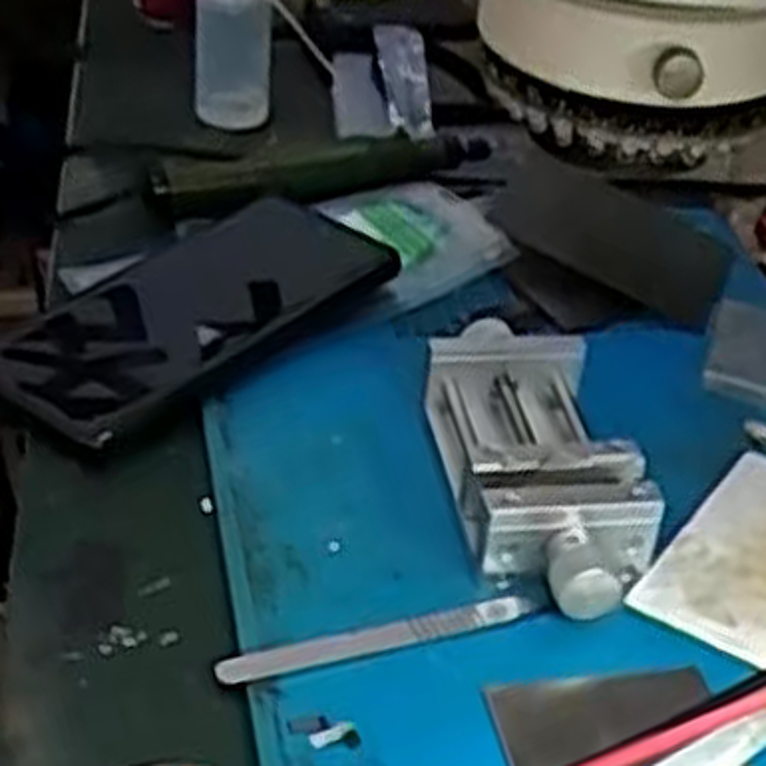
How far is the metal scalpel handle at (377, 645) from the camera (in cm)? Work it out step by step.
Endpoints: (215, 677), (539, 602)
Actual size: about 10.0 cm
Apparent size = sqrt((539 - 215)^2 + (677 - 602)^2) = 333 px
Focal length: about 1420 px
Distance = focal length * actual size / apparent size = 1420 * 10.0 / 333 = 42.6 cm
